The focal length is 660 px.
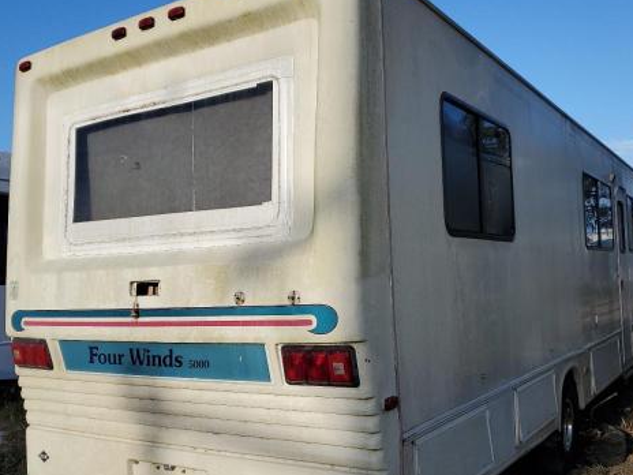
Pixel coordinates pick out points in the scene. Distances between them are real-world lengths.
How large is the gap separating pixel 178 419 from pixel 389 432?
103cm

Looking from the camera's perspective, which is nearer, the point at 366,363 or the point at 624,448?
the point at 366,363

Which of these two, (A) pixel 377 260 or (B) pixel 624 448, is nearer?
(A) pixel 377 260

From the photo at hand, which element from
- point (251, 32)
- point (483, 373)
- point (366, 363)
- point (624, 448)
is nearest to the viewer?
point (366, 363)

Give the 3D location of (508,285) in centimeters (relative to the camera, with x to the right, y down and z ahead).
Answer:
(116, 30, 403)

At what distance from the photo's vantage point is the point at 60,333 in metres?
3.38

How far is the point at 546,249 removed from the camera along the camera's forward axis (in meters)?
4.83

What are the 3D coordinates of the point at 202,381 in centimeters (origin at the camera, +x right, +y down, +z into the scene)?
(-51, 64, 291)

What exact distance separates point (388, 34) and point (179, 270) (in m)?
1.38

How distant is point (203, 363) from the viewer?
2896 millimetres

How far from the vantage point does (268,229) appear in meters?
2.82

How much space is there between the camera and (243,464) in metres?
2.79

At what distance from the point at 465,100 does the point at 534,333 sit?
1.70m

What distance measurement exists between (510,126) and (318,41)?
6.60ft

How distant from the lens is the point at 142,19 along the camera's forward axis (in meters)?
3.31

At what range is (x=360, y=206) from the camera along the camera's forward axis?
2.57 metres

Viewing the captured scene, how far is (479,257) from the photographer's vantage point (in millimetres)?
3633

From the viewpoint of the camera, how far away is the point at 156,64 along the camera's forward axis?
3322 millimetres

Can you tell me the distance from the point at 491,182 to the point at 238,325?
1932 mm

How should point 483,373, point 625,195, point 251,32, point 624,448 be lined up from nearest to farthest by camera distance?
point 251,32, point 483,373, point 624,448, point 625,195

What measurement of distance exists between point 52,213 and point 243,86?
141cm

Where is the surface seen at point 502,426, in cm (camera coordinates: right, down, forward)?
(105, 107, 372)

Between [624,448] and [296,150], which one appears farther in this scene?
[624,448]
